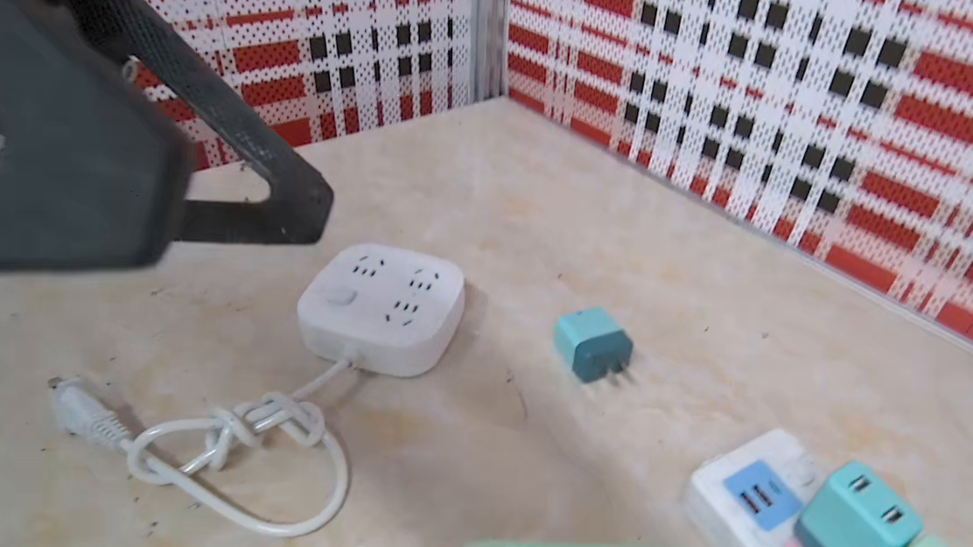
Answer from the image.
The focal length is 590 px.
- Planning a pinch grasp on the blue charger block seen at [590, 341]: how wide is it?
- 4.4 cm
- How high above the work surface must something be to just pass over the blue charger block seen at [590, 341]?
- 2.7 cm
